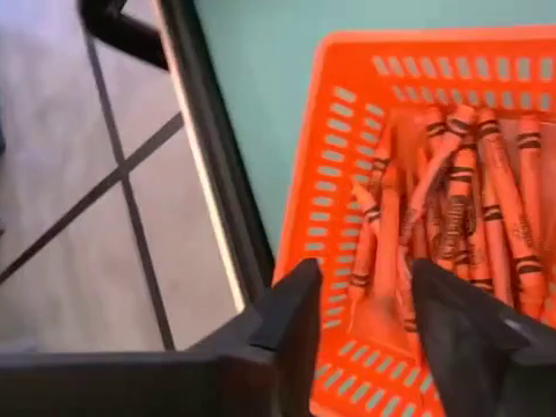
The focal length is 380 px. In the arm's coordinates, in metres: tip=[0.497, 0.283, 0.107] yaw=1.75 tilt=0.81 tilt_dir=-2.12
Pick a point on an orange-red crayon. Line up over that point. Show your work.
Orange-red crayon: pixel (529, 271)
Going straight down, the gripper lands at: (477, 275)
Gap right in the image ≈ 0.025 m
Gap up in the image ≈ 0.002 m
Image right, in the arm's axes = (cos(yaw), sin(yaw)) = (cos(1.75), sin(1.75)) = (-0.178, 0.984)
Image up, in the arm's axes = (-sin(yaw), cos(yaw)) = (-0.984, -0.178)
Move = gap right × image right + gap up × image up = 0.025 × (-0.178, 0.984) + 0.002 × (-0.984, -0.178) = (-0.006, 0.024) m
Goal = tip + move = (0.497, 0.283) + (-0.006, 0.024) = (0.491, 0.307) m
Distance to move = √((-0.006)² + 0.024²) = 0.025 m
Lined up to begin with (within 0.02 m)? 0.025 ≥ 0.02, so no
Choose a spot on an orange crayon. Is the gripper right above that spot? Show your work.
Orange crayon: pixel (367, 203)
Going straight down, the gripper lands at: (477, 275)
Gap right in the image ≈ -0.054 m
Gap up in the image ≈ 0.041 m
Image right, in the arm's axes = (cos(yaw), sin(yaw)) = (cos(1.75), sin(1.75)) = (-0.178, 0.984)
Image up, in the arm's axes = (-sin(yaw), cos(yaw)) = (-0.984, -0.178)
Move = gap right × image right + gap up × image up = -0.054 × (-0.178, 0.984) + 0.041 × (-0.984, -0.178) = (-0.031, -0.060) m
Goal = tip + move = (0.497, 0.283) + (-0.031, -0.060) = (0.466, 0.223) m
Distance to move = √((-0.031)² + (-0.060)²) = 0.068 m
Lined up (within 0.02 m)? 0.068 ≥ 0.02, so no
